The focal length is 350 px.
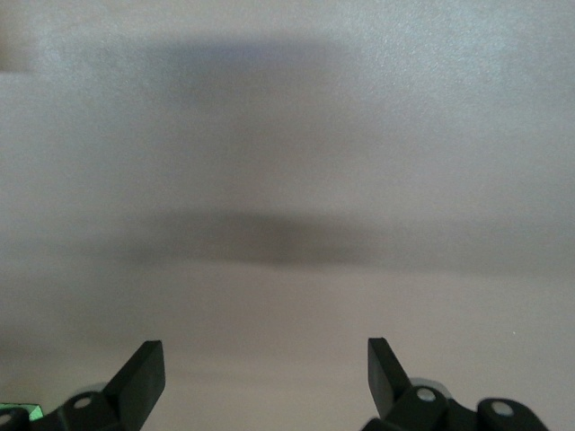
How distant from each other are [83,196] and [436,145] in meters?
0.229

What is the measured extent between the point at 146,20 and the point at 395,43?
0.439 ft

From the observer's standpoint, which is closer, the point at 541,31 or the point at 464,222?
the point at 541,31

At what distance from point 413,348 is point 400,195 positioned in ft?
0.408

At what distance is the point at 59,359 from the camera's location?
0.996 ft

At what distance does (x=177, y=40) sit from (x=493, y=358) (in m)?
0.301

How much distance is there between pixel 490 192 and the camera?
206 mm

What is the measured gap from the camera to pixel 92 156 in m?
0.222

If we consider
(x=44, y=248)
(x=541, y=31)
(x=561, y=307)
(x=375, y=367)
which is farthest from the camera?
(x=44, y=248)

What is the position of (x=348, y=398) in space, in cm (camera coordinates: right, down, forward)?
(4.9, 15.0, 28.6)

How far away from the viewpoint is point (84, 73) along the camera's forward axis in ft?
0.661

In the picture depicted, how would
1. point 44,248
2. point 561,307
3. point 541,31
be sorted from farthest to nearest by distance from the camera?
point 44,248
point 561,307
point 541,31

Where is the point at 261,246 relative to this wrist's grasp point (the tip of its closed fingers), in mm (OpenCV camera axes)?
(-8, -40, 73)

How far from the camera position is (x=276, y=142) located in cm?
20.7

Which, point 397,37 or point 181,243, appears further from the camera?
point 181,243

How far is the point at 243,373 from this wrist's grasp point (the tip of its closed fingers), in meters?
0.144

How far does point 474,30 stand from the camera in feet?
0.569

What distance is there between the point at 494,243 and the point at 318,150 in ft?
0.416

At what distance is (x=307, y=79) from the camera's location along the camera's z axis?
19.1 cm

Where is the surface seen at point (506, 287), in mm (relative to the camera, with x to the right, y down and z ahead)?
(145, 47, 231)

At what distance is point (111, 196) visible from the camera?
23.2 centimetres

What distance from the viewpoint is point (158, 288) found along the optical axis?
0.260 meters

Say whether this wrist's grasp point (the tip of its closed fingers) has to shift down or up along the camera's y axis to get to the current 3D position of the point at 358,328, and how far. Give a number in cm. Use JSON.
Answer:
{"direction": "down", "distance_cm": 2.2}

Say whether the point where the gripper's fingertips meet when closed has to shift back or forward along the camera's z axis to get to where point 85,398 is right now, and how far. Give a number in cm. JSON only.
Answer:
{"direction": "back", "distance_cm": 6.0}

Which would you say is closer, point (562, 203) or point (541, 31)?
point (541, 31)

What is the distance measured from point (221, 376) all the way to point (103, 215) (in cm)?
16.1

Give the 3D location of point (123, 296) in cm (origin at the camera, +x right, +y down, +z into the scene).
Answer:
(-12.8, 6.2, 26.6)
